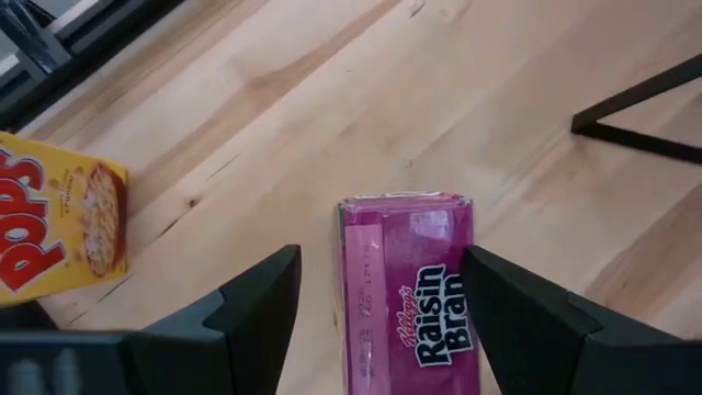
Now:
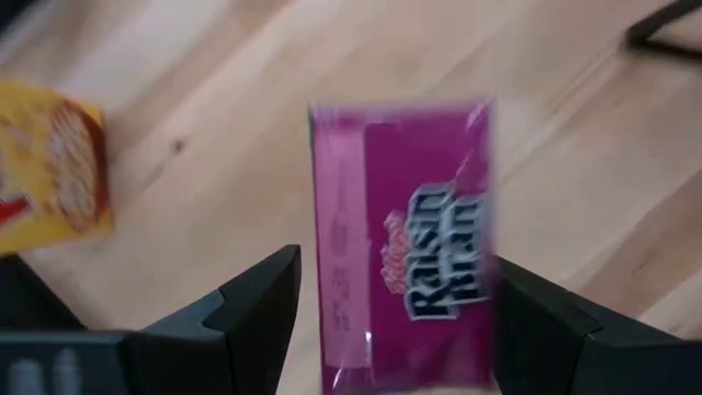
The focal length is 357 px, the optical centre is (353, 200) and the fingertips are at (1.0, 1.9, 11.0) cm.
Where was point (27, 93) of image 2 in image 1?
[71, 157]
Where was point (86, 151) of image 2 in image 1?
[112, 206]
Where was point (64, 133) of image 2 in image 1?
[96, 191]
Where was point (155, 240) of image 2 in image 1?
[163, 286]
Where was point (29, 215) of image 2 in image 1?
[61, 263]
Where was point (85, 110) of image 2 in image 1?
[114, 171]
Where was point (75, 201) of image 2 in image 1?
[98, 250]
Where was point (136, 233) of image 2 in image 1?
[146, 279]
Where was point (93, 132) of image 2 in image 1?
[119, 189]
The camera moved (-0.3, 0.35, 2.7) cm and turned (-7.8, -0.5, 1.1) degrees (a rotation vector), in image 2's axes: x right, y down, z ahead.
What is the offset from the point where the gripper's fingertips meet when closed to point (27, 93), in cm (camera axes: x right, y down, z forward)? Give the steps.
In image 1: (71, 157)
Lens distortion: small
Without the rotation = (71, 157) rotated by (7.8, 0.5, -1.1) degrees = (68, 113)
Disparity in x = 68 - 27 = 41 px
Pixels from centre = 68 - 353 = -285 px
Depth = (focal length * move right - pixels from centre * move ahead) / disparity = (357 * (-0.3) - (-285) * 2.7) / 41 = (-107.1 - (-769.5)) / 41 = 662.4 / 41 = 16.2 cm
Right of the camera: about -15.0 cm
Down from the camera: about -4.9 cm
From the fingertips = (right, down, depth) - fingertips = (-15.0, -4.9, 16.2) - (1.0, 1.9, 11.0) = (-16.0, -6.8, 5.2) cm
Would the fingertips close on that exact spot? no
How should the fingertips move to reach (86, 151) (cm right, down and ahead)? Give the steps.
In image 1: (112, 206)
Lens distortion: small
Without the rotation = (112, 206) rotated by (7.8, 0.5, -1.1) degrees = (115, 162)
Disparity in x = 115 - 86 = 29 px
Pixels from centre = 115 - 353 = -238 px
Depth = (focal length * move right - pixels from centre * move ahead) / disparity = (357 * (-0.3) - (-238) * 2.7) / 29 = (-107.1 - (-642.6)) / 29 = 535.5 / 29 = 18.5 cm
Right of the camera: about -14.1 cm
Down from the camera: about -2.5 cm
From the fingertips = (right, down, depth) - fingertips = (-14.1, -2.5, 18.5) - (1.0, 1.9, 11.0) = (-15.1, -4.4, 7.5) cm
Would the fingertips close on that exact spot? no
